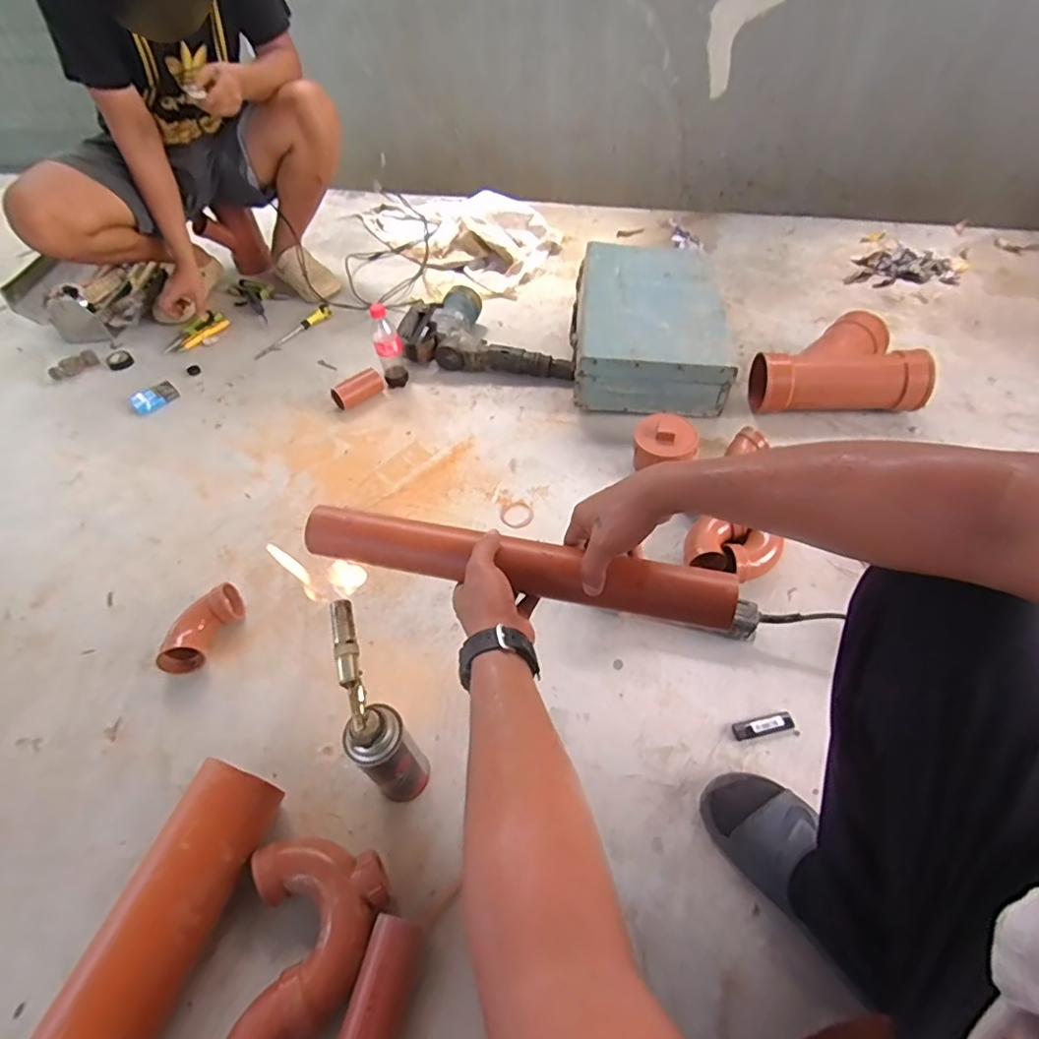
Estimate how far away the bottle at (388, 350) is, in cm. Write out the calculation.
Opposite edges: (373, 303), (402, 387)
Physical size ≈ 19.5 cm
Apparent size = sqrt((402 - 373)^2 + (387 - 303)^2) = 89 px
Focal length ≈ 560 px
Depth = focal length * physical size / apparent size = 560 * 19.5 / 89 = 122.7 cm
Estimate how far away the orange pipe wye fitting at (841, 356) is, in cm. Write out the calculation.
Opposite edges: (750, 369), (936, 367)
Physical size ≈ 36.7 cm
Apparent size = sqrt((936 - 750)^2 + (369 - 367)^2) = 186 px
Depth = focal length * physical size / apparent size = 560 * 36.7 / 186 = 110.5 cm
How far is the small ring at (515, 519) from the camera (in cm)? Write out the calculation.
Opposite edges: (499, 514), (534, 514)
Physical size ≈ 6.4 cm
Apparent size = 534 - 499 = 35 px
Depth = focal length * physical size / apparent size = 560 * 6.4 / 35 = 102.4 cm
